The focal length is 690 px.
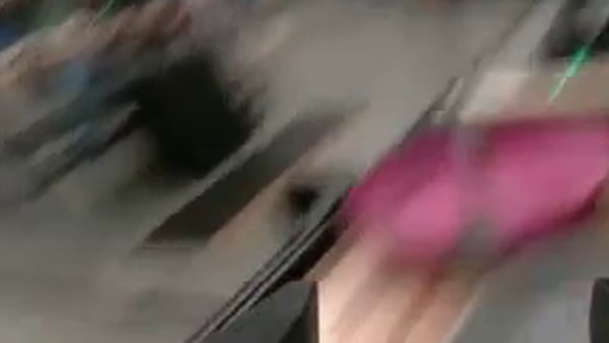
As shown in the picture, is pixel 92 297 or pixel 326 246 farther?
pixel 92 297

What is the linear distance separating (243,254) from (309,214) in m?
2.12

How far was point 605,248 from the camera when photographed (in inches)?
19.01

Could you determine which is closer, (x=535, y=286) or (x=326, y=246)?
(x=535, y=286)

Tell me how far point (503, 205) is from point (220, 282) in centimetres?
214.3

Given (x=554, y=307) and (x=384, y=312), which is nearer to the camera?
(x=554, y=307)

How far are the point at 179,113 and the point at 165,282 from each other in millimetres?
1100

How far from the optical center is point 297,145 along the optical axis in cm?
376.2

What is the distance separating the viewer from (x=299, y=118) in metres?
4.20

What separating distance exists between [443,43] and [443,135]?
3.91 metres

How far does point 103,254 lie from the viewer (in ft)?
10.99

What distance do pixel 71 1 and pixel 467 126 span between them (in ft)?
11.95

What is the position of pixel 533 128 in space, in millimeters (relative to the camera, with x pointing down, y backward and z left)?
(-47, -739, -253)

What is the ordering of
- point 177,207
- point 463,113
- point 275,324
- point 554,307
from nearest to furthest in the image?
point 275,324, point 554,307, point 463,113, point 177,207

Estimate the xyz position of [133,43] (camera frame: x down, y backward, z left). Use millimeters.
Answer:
(-688, -3912, 907)

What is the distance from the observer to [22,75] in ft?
12.34

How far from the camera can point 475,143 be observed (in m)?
0.76

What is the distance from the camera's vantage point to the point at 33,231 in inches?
147.83

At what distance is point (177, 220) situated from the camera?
3404 millimetres

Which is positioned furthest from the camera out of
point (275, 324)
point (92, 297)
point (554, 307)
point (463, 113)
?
point (92, 297)

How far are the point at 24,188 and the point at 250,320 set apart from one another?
13.399 ft

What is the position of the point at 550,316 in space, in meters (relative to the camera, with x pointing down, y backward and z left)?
(0.101, -0.461, -0.172)

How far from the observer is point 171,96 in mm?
3619
